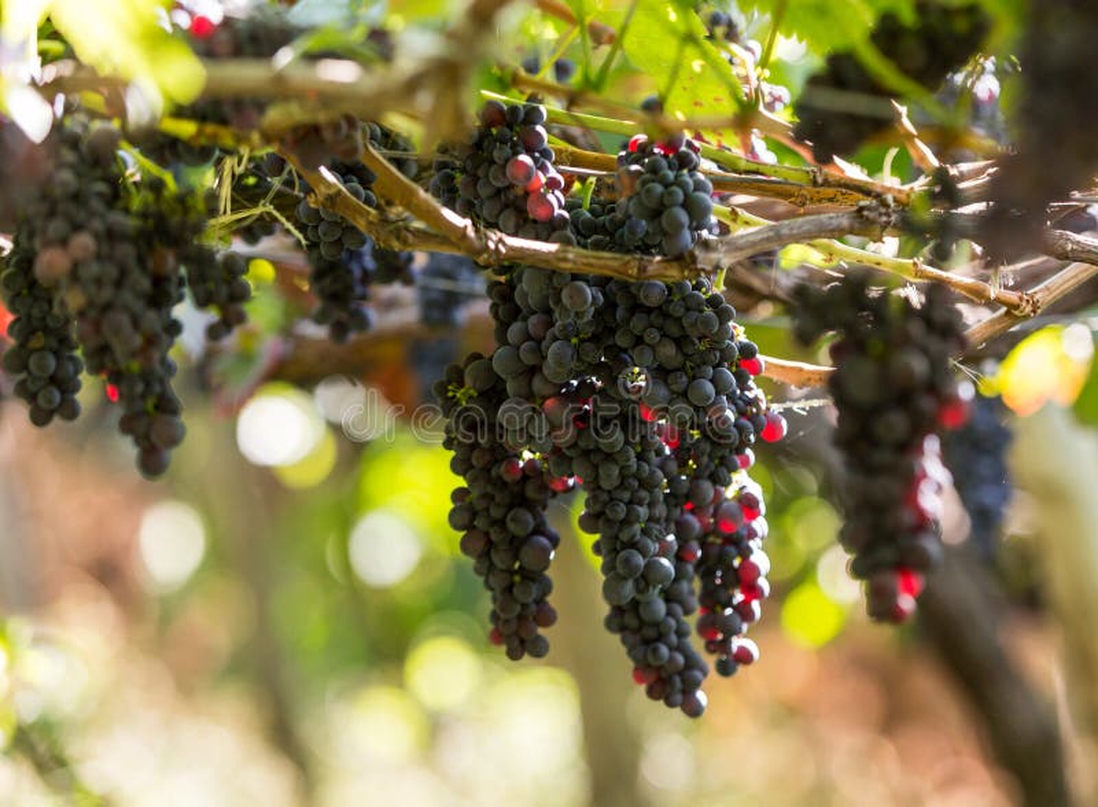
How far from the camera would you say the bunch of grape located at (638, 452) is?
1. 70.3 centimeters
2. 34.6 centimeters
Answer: 1.
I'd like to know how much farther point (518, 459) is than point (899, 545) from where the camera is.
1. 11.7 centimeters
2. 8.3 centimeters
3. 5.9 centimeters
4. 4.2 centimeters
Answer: 1.
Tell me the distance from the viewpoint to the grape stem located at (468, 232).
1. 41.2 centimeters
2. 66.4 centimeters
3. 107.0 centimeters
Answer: 2.
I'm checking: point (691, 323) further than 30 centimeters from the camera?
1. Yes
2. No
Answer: 1.
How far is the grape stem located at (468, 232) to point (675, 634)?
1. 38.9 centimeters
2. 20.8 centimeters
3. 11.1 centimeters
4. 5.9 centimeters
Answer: 2.
